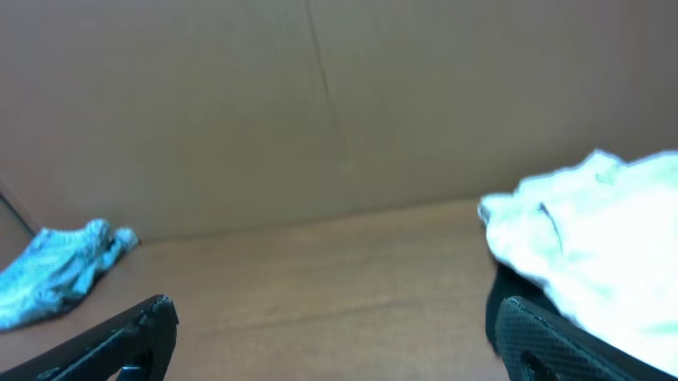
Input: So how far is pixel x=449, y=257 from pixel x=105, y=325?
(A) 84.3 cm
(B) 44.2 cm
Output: (B) 44.2 cm
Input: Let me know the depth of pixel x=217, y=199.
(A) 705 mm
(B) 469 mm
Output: (A) 705 mm
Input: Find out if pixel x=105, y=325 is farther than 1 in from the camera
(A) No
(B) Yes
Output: (B) Yes
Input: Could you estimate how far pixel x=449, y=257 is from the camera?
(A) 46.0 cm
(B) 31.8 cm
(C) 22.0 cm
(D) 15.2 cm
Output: (A) 46.0 cm
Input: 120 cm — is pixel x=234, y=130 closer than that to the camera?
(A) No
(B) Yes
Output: (B) Yes
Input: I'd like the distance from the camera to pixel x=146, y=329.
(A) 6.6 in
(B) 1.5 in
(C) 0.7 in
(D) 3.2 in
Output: (D) 3.2 in
